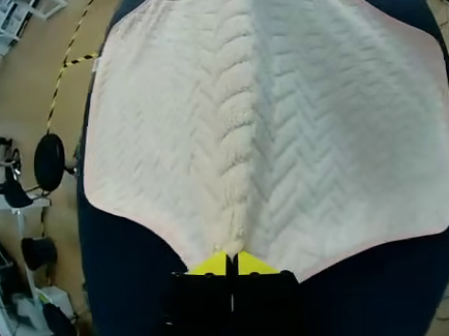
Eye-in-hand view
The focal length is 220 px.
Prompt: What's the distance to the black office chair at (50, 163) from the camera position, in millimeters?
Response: about 856 mm

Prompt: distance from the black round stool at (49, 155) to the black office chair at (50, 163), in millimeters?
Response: about 45 mm

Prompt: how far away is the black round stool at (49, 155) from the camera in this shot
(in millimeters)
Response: about 858 mm

